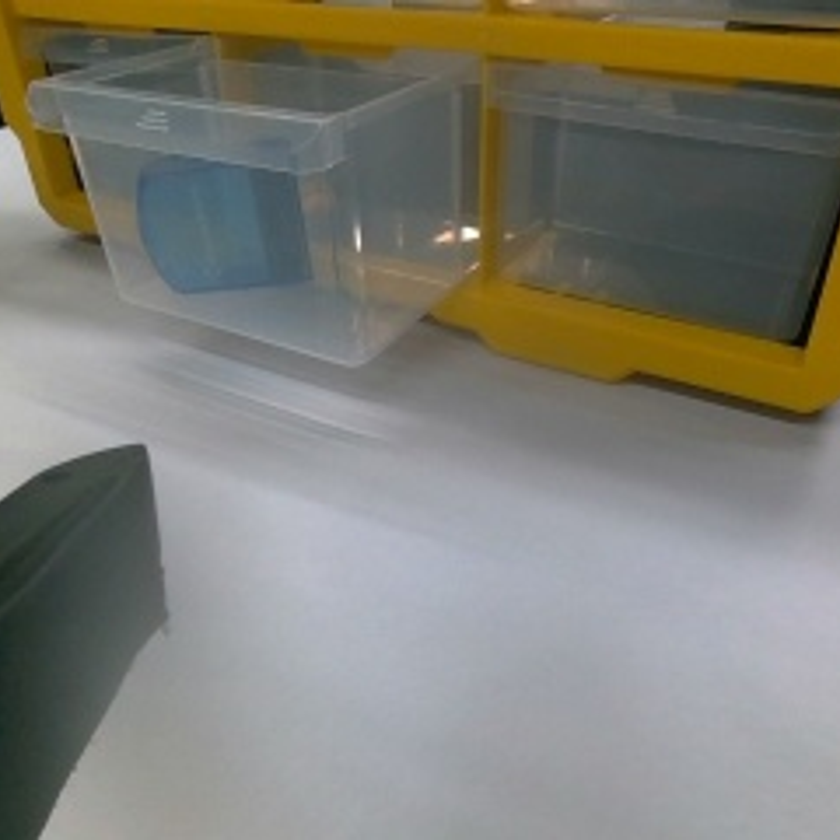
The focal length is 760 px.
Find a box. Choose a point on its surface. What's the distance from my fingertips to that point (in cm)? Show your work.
Where the fingertips would meet: at (517, 463), depth ≈ 11.2 cm
Box: at (677, 180), depth ≈ 24.9 cm
Forward = object depth - fingertip depth = 24.9 - 11.2 = 13.7 cm
Right of the fingertips ≈ 6.3 cm
Down from the fingertips ≈ -8.5 cm
Total distance = sqrt(forward^2 + right^2 + down^2) = sqrt(13.7^2 + 6.3^2 + (-8.5)^2) = 17.3 cm
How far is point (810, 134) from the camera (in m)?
0.212
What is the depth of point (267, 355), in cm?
29.9
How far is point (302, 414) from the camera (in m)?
0.266
